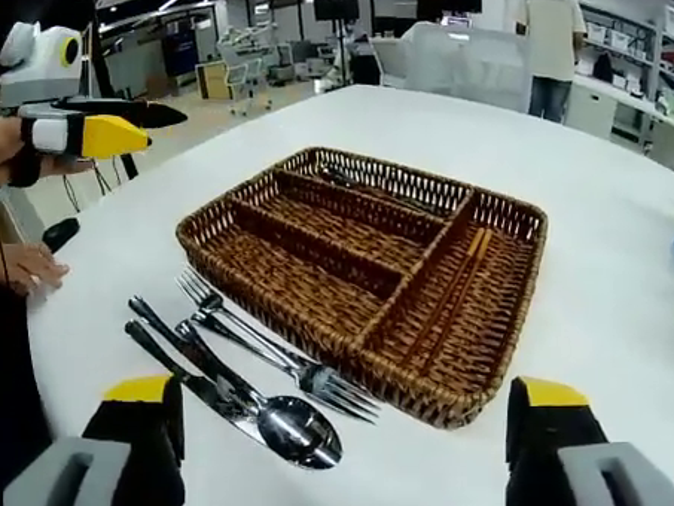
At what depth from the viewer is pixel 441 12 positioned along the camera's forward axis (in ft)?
6.85

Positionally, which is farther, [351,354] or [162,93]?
[162,93]

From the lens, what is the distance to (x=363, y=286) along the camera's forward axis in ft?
0.95

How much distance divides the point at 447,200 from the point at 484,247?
0.280 feet

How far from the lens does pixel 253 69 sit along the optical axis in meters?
3.57

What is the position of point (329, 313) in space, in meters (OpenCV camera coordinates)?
(-0.007, 0.054, 0.277)

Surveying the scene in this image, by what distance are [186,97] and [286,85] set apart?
2.03m

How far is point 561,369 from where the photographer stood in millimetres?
204

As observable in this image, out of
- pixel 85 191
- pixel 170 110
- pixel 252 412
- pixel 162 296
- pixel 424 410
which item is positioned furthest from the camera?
pixel 85 191

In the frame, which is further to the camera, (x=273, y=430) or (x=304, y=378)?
(x=304, y=378)

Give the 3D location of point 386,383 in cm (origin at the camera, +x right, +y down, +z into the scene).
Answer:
(3.3, 8.9, 19.9)

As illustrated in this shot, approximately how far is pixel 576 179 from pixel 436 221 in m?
0.38

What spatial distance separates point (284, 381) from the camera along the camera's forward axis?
234 millimetres

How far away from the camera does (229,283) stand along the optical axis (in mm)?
277

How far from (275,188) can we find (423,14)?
290.5 centimetres

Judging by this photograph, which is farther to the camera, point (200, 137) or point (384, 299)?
point (200, 137)

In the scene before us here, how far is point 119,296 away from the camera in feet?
1.03

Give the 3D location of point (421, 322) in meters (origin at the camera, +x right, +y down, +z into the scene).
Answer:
(0.073, 0.060, 0.260)

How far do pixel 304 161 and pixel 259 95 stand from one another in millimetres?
4575

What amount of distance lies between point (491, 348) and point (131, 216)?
55.3 cm

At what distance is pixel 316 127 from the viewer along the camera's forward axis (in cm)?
68.9

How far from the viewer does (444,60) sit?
867 millimetres

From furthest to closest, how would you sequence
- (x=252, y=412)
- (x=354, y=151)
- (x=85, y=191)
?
1. (x=85, y=191)
2. (x=354, y=151)
3. (x=252, y=412)
